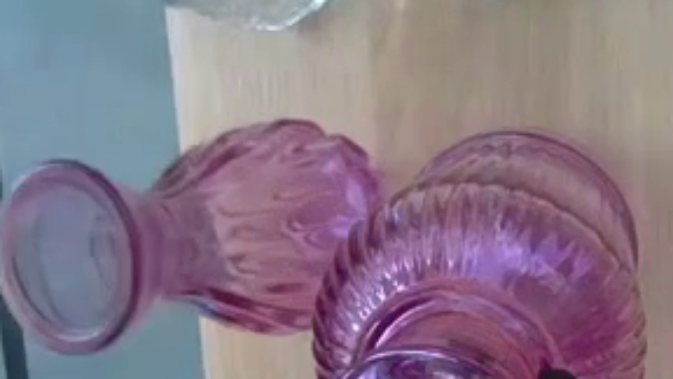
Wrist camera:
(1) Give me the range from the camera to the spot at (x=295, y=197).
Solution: Its depth is about 19.5 centimetres.
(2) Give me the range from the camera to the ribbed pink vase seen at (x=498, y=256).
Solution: Its depth is about 11.9 centimetres.
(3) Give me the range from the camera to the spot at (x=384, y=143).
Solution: Its depth is about 23.7 centimetres.
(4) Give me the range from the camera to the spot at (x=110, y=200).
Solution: Its depth is about 14.4 centimetres.
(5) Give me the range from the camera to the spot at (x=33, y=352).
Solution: Its depth is about 175.7 centimetres.
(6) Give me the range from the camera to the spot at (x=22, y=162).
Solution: Its depth is about 174.5 centimetres.
